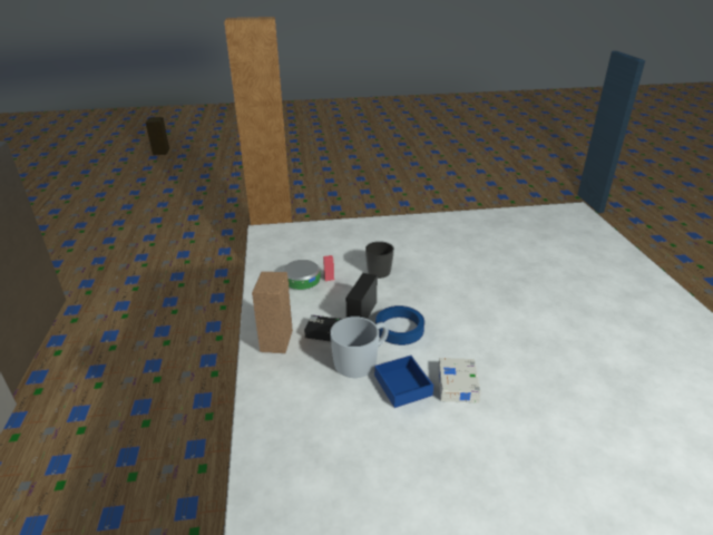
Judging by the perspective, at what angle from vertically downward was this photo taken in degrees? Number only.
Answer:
58
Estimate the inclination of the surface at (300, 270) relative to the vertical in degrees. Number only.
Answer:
90
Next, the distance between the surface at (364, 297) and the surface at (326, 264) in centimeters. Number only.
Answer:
18.1
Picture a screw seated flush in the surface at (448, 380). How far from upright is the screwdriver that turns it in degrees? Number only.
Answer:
1
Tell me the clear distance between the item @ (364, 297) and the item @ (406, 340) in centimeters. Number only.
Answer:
2.3
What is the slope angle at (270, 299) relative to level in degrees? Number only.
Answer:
89
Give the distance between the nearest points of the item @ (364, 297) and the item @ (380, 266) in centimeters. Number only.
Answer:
8.5
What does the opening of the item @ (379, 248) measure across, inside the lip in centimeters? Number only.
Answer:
6.0
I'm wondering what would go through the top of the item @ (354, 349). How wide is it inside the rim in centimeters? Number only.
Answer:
8.1
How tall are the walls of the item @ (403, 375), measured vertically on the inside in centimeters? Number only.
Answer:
2.3
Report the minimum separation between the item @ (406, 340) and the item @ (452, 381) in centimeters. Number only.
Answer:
7.9
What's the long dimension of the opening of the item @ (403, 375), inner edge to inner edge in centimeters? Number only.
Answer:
7.7
